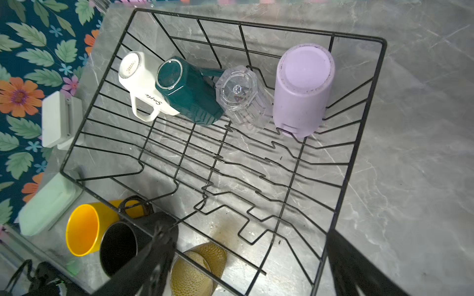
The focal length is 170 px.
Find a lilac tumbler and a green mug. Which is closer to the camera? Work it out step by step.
Lilac tumbler: at (305, 70), depth ≈ 17.6 cm
Green mug: at (183, 82), depth ≈ 23.8 cm
Comparison: 17.6 < 23.8
Closer: lilac tumbler
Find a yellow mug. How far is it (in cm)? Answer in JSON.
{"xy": [89, 222], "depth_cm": 32.4}
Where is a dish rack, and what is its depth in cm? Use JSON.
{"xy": [306, 195], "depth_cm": 28.9}
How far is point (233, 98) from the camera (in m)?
0.24
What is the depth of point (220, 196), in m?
0.33
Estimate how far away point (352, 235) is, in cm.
26.7
